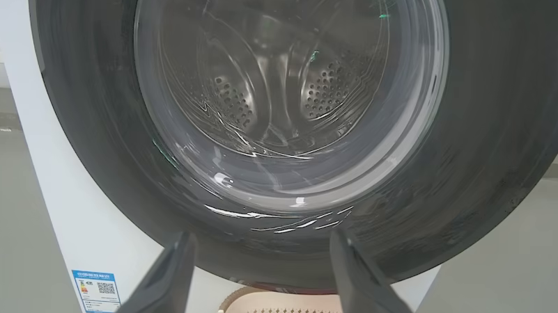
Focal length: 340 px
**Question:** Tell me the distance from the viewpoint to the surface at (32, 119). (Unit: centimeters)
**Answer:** 37.6 centimetres.

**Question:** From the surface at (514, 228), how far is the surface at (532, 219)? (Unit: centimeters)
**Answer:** 14.9 centimetres.

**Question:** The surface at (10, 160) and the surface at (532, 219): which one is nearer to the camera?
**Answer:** The surface at (10, 160).

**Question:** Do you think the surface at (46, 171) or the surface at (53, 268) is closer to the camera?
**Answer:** The surface at (46, 171).

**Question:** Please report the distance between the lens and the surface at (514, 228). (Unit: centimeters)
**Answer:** 111.7 centimetres.

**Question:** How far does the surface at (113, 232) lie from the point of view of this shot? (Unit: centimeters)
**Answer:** 46.1 centimetres.

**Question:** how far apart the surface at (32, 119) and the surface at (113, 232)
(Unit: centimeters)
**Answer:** 17.8 centimetres.

